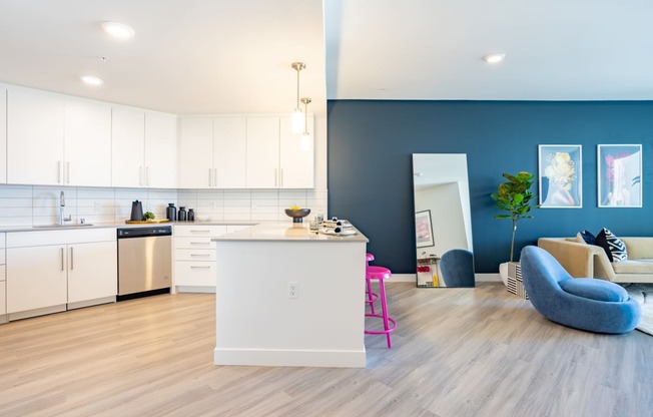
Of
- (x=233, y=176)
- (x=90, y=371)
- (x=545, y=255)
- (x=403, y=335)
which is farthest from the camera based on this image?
(x=233, y=176)

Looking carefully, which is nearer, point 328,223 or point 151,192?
point 328,223

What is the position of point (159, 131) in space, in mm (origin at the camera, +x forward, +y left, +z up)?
(4289, 2254, 1036)

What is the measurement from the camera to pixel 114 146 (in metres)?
3.94

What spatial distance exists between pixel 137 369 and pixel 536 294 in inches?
139

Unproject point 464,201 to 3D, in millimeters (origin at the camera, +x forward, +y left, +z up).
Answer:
(4582, -1988, 94)

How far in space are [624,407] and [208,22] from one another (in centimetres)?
349

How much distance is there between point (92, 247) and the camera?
3.54 meters

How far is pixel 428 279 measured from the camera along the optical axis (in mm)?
4406

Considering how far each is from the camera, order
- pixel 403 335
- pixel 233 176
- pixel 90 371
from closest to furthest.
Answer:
pixel 90 371 < pixel 403 335 < pixel 233 176

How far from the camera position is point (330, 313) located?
2.23m

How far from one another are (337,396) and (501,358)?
134cm

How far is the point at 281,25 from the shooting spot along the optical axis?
2.21 m

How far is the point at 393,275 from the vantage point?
15.2 ft

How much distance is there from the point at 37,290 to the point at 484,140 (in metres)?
5.74

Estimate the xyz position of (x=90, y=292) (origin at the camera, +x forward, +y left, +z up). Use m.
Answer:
(3.52, 2.62, -0.93)

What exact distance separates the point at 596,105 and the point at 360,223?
3.86m

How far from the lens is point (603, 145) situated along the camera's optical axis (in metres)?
4.62

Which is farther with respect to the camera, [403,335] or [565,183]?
[565,183]

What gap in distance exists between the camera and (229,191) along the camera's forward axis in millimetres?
4730

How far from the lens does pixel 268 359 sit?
2.25m

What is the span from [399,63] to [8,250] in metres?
4.32

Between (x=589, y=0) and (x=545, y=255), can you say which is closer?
(x=589, y=0)
